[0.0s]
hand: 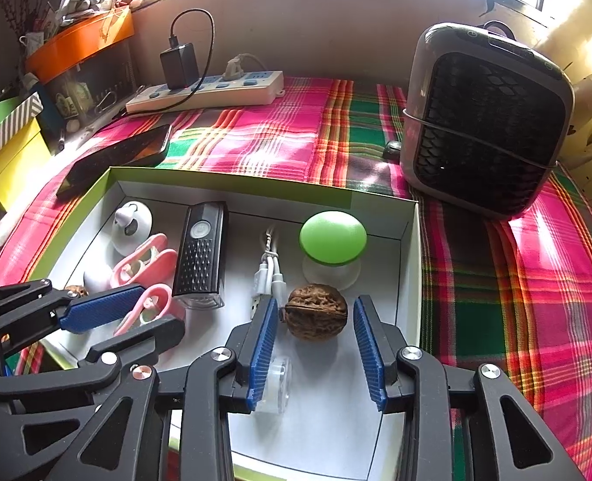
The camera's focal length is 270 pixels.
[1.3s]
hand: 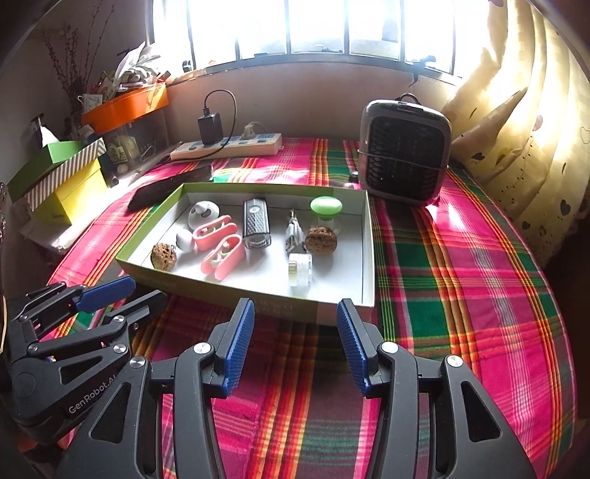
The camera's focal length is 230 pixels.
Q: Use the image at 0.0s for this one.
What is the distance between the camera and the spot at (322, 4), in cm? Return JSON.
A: {"value_cm": 30.2}
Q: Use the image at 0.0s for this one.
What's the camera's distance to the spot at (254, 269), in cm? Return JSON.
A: {"value_cm": 15.6}
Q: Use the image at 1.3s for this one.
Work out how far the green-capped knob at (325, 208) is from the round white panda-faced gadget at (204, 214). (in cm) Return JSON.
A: {"value_cm": 13.7}
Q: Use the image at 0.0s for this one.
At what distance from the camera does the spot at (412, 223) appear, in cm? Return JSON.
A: {"value_cm": 13.4}
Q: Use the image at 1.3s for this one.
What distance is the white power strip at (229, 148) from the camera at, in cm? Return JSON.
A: {"value_cm": 41.7}
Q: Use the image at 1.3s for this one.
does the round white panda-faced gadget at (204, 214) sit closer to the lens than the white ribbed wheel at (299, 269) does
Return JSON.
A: {"value": false}
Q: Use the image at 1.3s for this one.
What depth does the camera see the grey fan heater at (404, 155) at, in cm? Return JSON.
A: {"value_cm": 22.6}
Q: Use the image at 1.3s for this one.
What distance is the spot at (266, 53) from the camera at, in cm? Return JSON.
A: {"value_cm": 41.1}
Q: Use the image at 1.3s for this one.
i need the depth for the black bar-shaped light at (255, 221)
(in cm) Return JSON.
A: {"value_cm": 22.2}
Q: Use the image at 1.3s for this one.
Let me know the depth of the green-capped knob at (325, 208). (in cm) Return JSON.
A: {"value_cm": 21.8}
